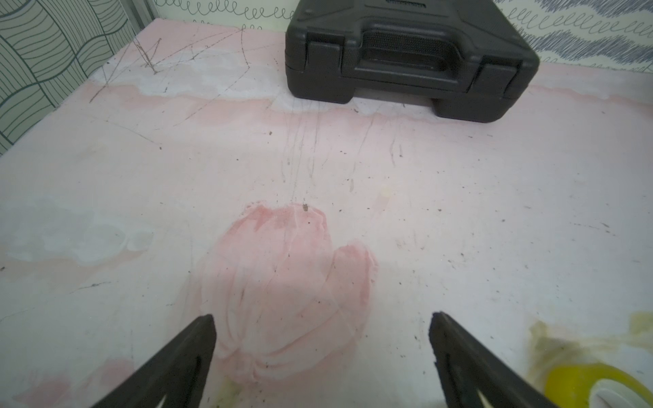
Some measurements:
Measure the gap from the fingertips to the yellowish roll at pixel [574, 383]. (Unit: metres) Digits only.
0.14
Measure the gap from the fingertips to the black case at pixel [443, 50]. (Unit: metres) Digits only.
0.26
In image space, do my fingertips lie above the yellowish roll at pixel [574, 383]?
yes
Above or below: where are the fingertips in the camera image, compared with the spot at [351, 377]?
above
